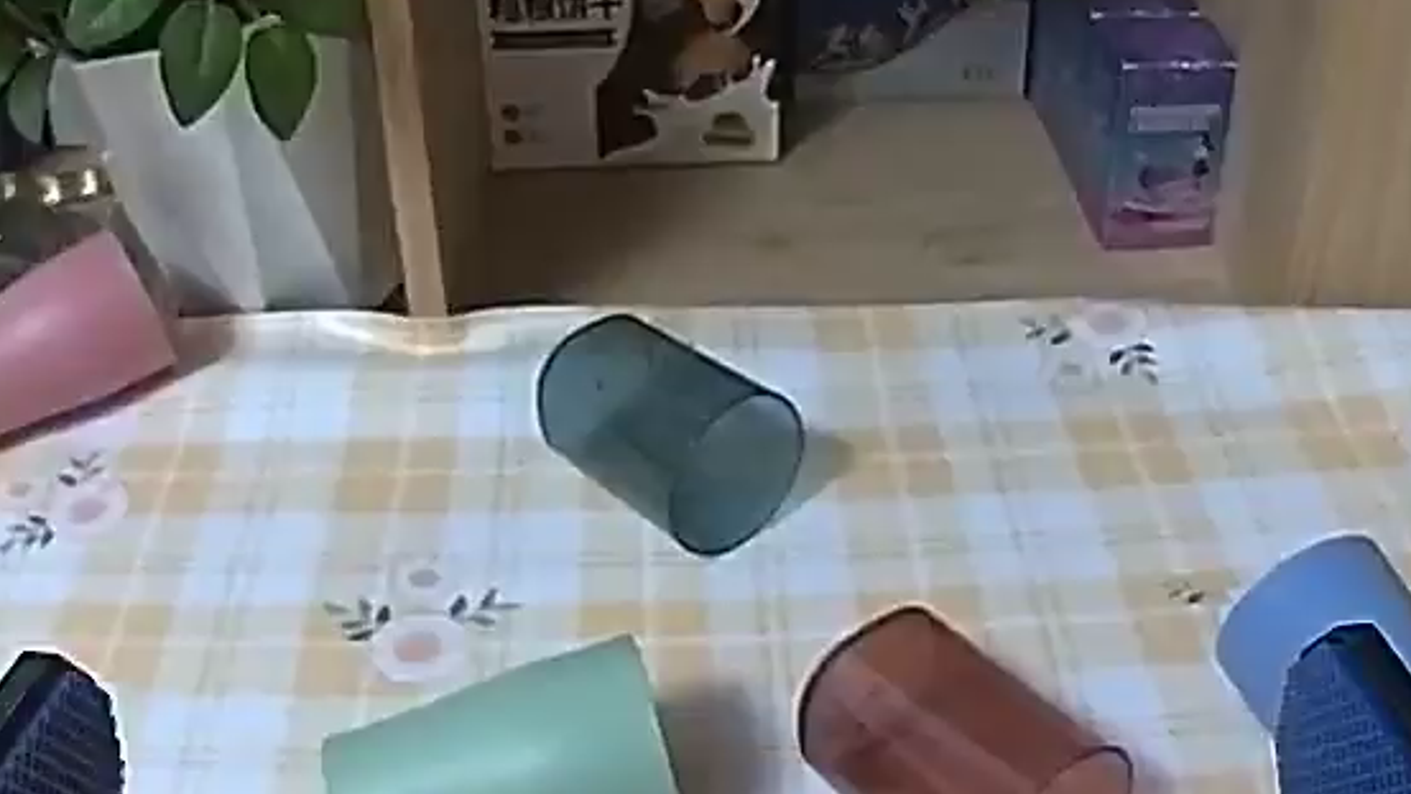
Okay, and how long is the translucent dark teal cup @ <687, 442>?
11.1 cm.

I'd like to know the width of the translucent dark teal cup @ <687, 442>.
I'd put it at 6.7 cm.

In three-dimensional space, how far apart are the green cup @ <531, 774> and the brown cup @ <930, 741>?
11.9 cm or so.

